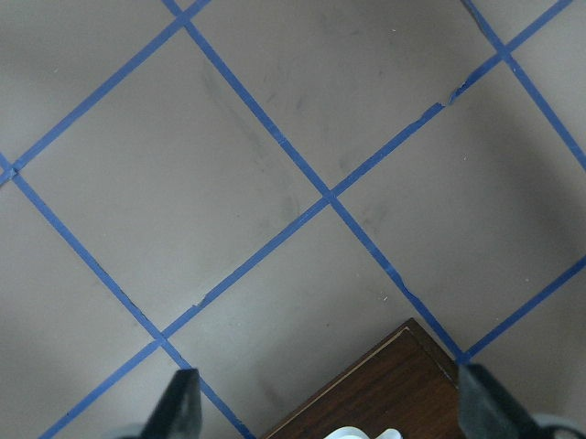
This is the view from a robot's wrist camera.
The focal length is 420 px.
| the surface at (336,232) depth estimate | 46 centimetres. |
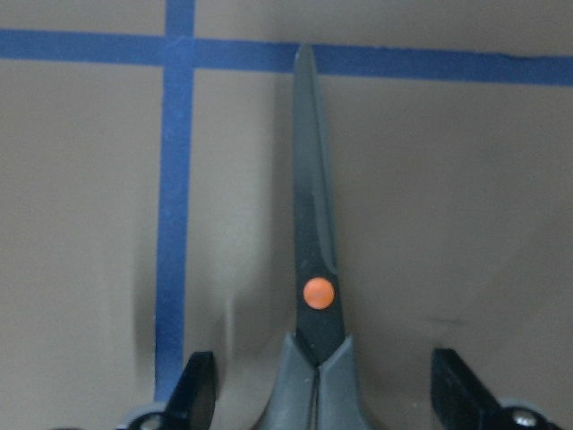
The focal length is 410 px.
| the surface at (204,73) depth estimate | 14 centimetres. |
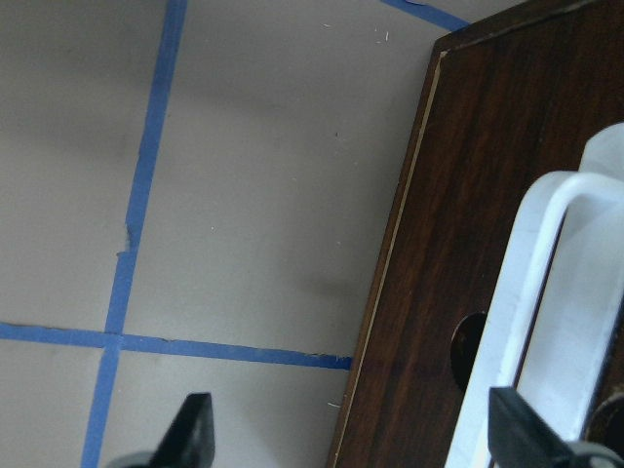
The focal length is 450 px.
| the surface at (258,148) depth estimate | 28 centimetres. |
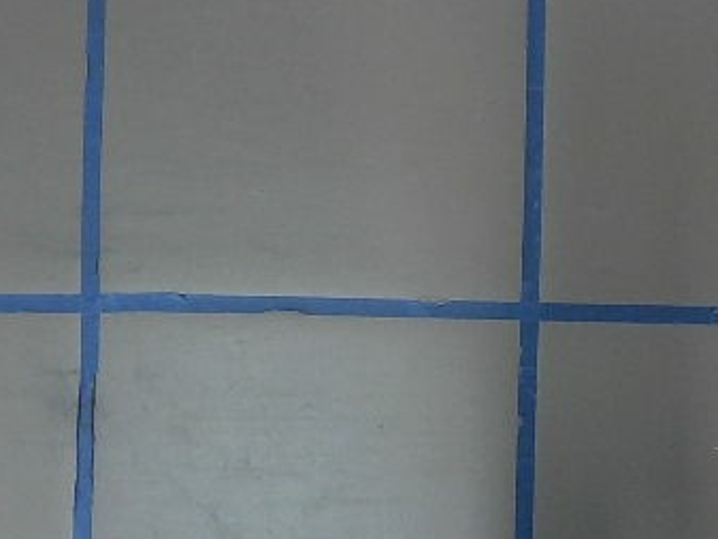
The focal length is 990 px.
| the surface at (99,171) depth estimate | 55 centimetres. |
